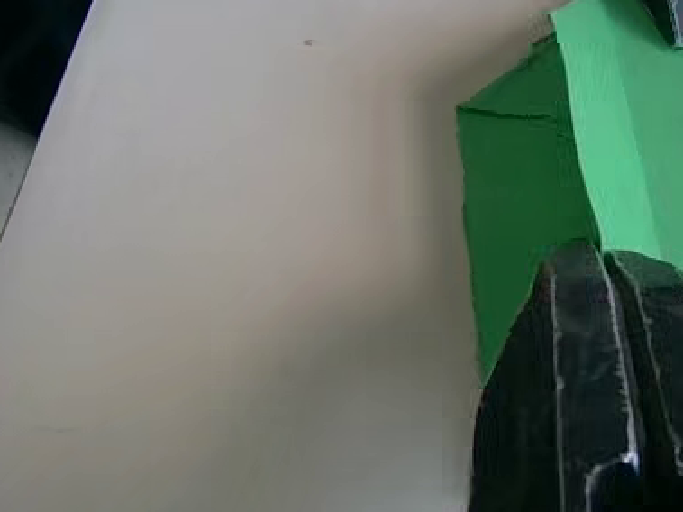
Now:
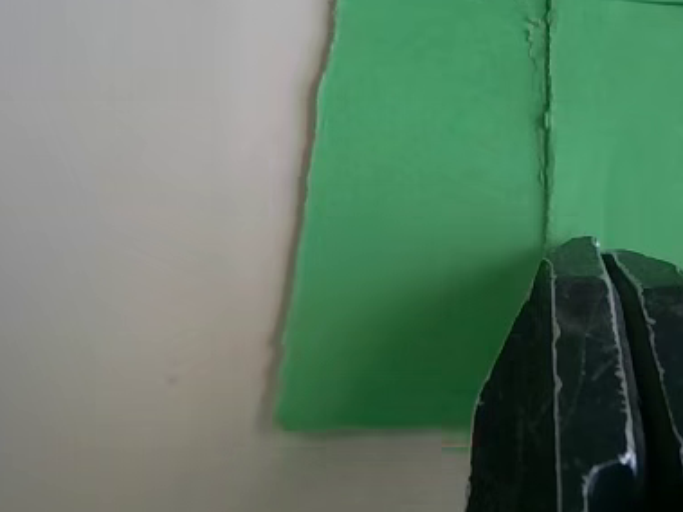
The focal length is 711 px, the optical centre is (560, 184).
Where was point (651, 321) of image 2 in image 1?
on the gripper
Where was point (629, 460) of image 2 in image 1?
on the gripper
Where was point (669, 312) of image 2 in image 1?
on the gripper
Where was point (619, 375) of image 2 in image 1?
on the gripper
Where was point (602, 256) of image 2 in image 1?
on the gripper
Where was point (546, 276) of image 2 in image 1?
on the gripper
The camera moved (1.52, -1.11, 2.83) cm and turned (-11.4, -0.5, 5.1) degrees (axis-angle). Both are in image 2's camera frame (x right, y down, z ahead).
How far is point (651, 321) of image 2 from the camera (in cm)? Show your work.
Same point in image 1: it moves with the camera, so can't triangulate
Depth by eye ≈ 7.3 cm
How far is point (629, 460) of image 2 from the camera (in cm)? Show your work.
Same point in image 1: it moves with the camera, so can't triangulate
Depth by eye ≈ 5.9 cm
